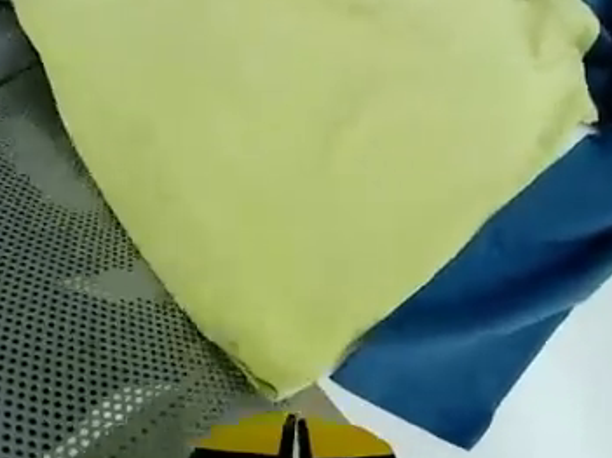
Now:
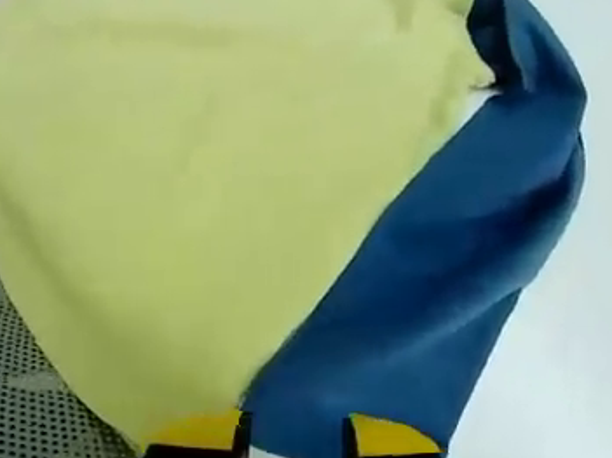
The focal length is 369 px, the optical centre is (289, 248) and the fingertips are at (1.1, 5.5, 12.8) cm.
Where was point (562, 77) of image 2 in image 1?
out of view
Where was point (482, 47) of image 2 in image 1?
[593, 86]
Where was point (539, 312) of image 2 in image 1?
[576, 333]
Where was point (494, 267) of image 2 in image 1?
[554, 286]
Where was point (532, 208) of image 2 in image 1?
[597, 242]
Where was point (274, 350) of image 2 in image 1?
[380, 318]
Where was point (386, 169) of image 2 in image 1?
[495, 180]
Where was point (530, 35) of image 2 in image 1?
out of view
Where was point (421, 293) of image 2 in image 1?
[494, 295]
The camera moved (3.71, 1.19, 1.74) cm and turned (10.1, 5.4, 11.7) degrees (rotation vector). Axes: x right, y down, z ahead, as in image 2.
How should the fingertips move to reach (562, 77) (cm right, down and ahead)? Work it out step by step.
Same point in image 1: out of view, so can't triangulate
Estimated depth ≈ 14.3 cm
Right of the camera ≈ 14.8 cm
Down from the camera ≈ -9.3 cm
Offset = (right, down, depth) - fingertips = (14.8, -9.3, 14.3) - (1.1, 5.5, 12.8) = (13.7, -14.8, 1.5) cm
Would closing now pinch that exact spot? no
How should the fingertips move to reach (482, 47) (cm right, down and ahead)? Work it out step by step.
Same point in image 1: (593, 86)
Lens distortion: too large to triangulate
Estimated depth ≈ 16.5 cm
Right of the camera ≈ 10.9 cm
Down from the camera ≈ -11.4 cm
Offset = (right, down, depth) - fingertips = (10.9, -11.4, 16.5) - (1.1, 5.5, 12.8) = (9.8, -16.9, 3.7) cm
Would closing now pinch that exact spot? no
